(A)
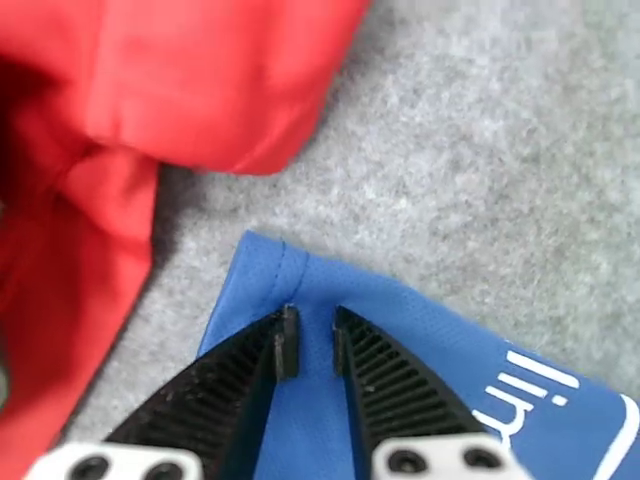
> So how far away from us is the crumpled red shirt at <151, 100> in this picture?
79 millimeters
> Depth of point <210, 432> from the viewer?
81 millimeters
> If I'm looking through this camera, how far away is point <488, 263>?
121 millimeters
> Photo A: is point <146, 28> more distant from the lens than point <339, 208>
no
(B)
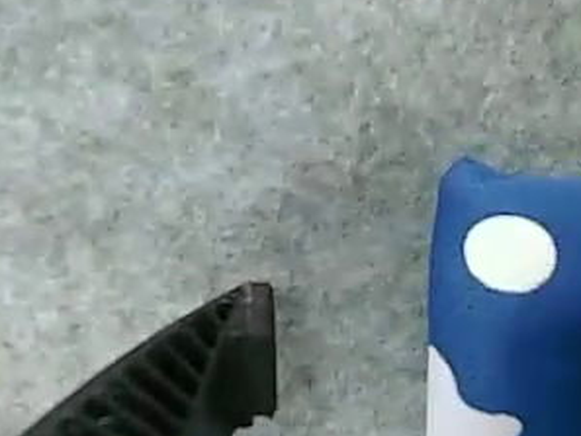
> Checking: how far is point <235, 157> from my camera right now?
126 millimeters
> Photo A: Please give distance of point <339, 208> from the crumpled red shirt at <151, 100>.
53 millimeters
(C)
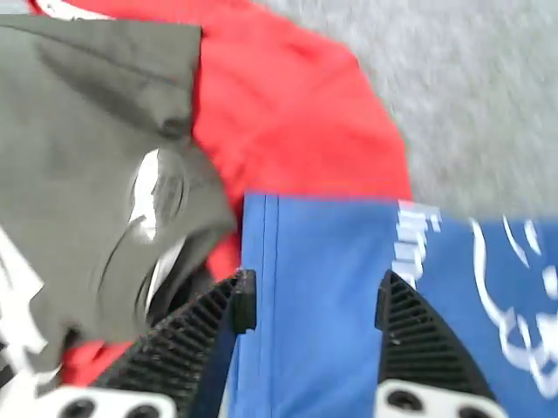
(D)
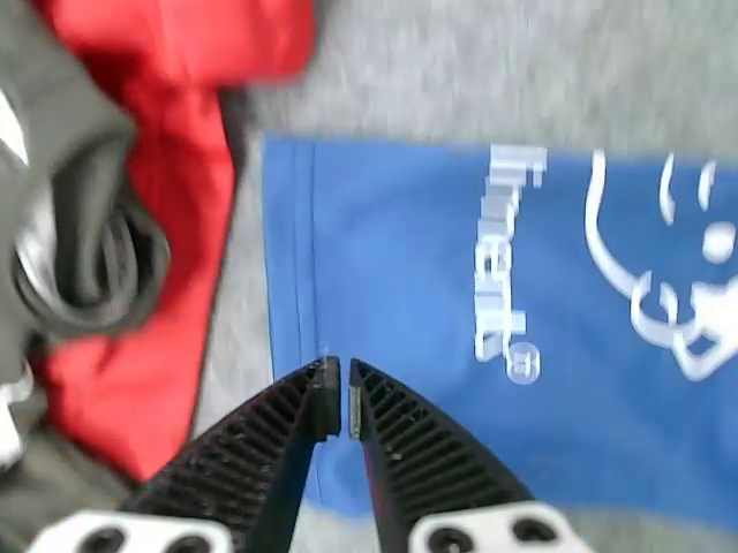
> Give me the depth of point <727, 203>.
192 millimeters
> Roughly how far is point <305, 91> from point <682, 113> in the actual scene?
132 millimeters
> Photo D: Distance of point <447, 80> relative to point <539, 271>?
78 millimeters
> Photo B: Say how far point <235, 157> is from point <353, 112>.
18 millimeters
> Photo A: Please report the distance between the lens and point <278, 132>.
92 millimeters
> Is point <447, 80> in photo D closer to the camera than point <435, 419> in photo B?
no
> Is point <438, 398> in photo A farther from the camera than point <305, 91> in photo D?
no
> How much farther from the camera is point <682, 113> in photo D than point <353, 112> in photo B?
58 millimeters
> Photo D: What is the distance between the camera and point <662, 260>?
197 millimeters
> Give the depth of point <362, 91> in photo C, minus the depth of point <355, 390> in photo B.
64 millimeters
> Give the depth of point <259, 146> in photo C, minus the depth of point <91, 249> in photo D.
48 millimeters
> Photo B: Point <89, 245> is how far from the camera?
127 millimeters
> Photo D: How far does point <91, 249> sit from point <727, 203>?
217 millimeters
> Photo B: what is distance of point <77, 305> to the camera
129 millimeters
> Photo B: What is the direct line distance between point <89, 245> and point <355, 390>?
45 millimeters
